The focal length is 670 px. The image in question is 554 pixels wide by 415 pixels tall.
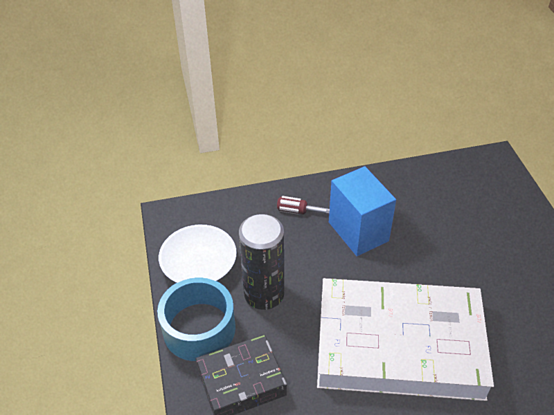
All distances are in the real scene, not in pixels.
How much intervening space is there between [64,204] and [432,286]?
1.683 metres

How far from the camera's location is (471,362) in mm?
775

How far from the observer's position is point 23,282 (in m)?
2.043

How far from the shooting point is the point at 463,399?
0.782m

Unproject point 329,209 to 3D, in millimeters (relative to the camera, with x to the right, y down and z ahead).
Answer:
(75, 2, 965)

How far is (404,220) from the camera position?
3.176ft

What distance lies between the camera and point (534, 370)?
0.806 m

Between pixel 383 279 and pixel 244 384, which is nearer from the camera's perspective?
pixel 244 384

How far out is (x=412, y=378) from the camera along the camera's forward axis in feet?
2.500

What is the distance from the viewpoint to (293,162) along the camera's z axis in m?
2.378

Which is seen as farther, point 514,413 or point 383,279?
point 383,279

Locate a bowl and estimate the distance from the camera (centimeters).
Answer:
[197, 253], 92.7 centimeters

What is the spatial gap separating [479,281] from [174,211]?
17.35 inches

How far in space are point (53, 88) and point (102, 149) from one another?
1.449 ft

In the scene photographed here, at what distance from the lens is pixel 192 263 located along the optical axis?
91.6 centimetres

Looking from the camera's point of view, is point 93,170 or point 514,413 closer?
point 514,413

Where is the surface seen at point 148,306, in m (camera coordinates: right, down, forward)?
(-0.379, 0.291, 1.980)

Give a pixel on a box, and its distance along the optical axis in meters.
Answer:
(361, 210), 0.864 meters

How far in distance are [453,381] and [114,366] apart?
129.0 centimetres

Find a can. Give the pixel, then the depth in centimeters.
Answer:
(262, 261), 78.7 centimeters
